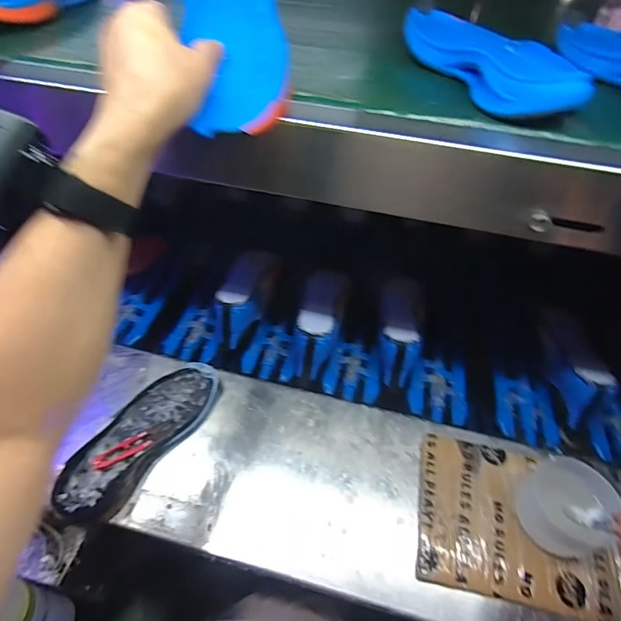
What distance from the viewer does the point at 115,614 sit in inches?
38.75

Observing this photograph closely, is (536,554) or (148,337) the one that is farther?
(148,337)

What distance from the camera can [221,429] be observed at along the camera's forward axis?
0.560 m

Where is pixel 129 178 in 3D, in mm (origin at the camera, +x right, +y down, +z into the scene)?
(-128, -94, 278)

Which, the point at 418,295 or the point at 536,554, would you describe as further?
the point at 418,295

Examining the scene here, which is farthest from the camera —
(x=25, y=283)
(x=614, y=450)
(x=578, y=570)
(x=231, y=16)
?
(x=614, y=450)

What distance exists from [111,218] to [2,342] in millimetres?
103

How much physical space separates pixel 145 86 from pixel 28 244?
13.1 cm

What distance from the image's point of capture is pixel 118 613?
98.8 cm

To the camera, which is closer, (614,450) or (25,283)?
(25,283)

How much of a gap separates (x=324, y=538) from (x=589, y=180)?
1.971ft

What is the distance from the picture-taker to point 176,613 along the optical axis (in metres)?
1.048

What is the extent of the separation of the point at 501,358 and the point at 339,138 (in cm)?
53.2

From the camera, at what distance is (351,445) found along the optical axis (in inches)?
21.75

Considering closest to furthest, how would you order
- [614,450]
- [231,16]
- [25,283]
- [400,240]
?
[25,283], [231,16], [614,450], [400,240]

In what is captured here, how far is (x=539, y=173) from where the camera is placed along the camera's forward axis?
0.617 m

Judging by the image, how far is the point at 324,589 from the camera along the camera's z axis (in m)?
0.447

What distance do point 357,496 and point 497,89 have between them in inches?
18.71

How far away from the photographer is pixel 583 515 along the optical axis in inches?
16.21

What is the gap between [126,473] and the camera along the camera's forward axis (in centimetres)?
48.6

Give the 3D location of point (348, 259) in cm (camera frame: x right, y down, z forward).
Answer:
(8.2, -11.2, 86.6)

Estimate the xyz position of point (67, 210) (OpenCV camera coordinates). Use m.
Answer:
(-0.155, -0.064, 0.251)

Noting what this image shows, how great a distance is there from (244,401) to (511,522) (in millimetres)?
382
